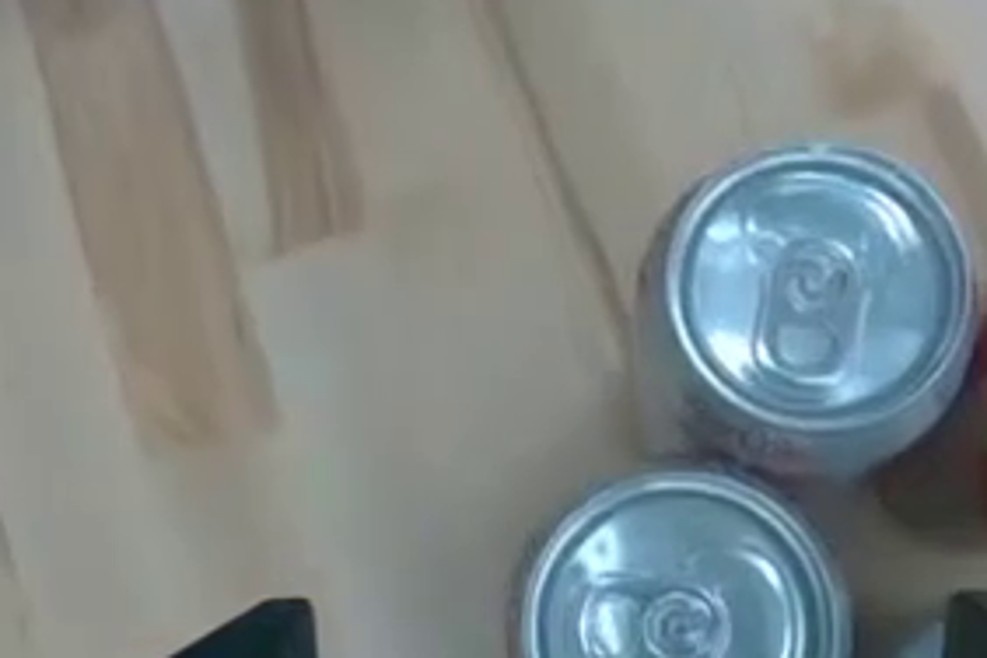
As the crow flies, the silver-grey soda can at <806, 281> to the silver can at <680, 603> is 6 cm.
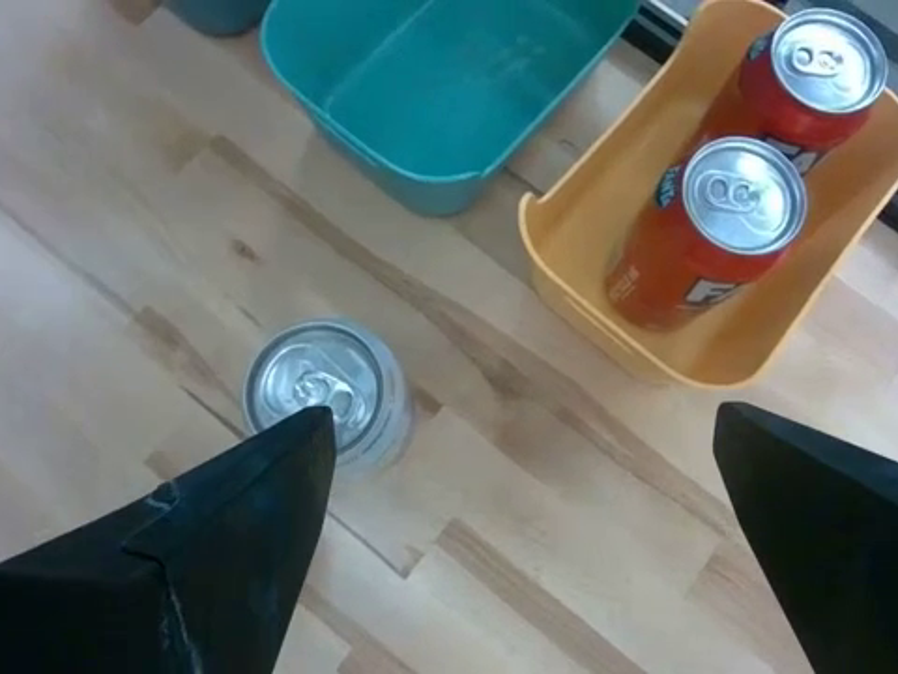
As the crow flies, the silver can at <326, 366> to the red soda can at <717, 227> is 17 cm.
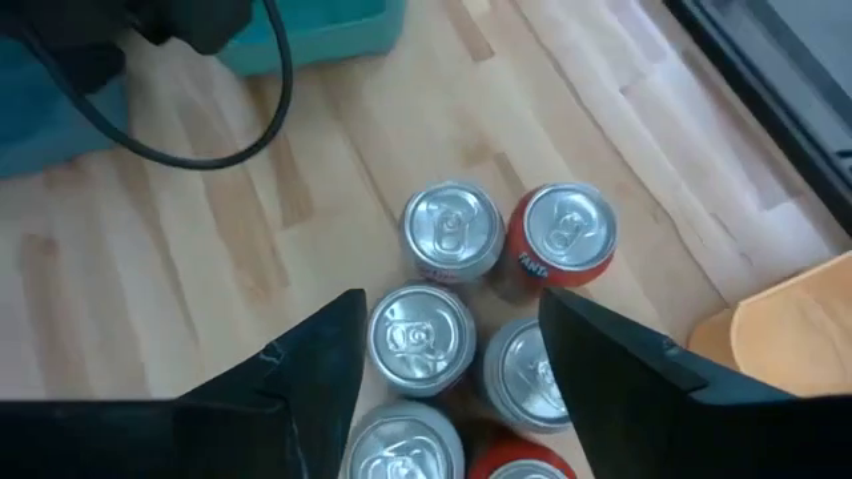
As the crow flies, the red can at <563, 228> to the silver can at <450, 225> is 6 cm.
